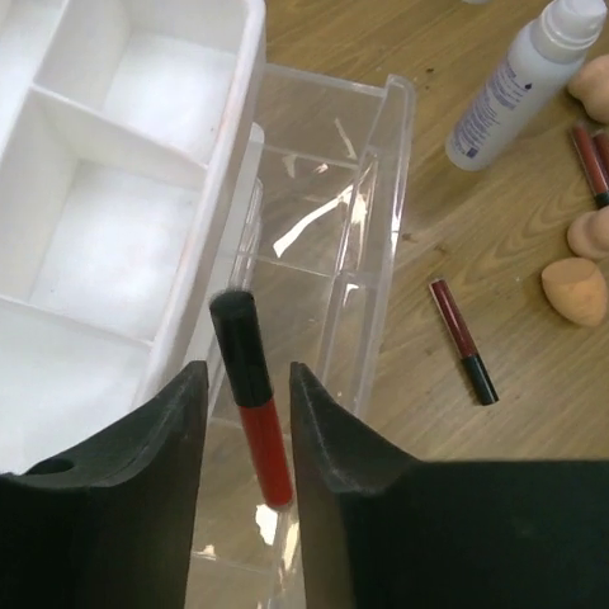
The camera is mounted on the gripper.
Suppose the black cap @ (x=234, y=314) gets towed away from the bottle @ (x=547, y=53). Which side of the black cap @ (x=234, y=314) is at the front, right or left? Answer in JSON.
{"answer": "left"}
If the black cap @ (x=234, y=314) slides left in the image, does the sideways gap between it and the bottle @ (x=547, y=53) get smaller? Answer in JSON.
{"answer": "no"}
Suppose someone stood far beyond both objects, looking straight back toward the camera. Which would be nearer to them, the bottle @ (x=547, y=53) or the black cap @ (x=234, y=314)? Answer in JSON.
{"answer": "the bottle"}
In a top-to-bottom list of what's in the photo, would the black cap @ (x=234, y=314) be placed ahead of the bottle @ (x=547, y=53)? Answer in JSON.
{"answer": "no"}
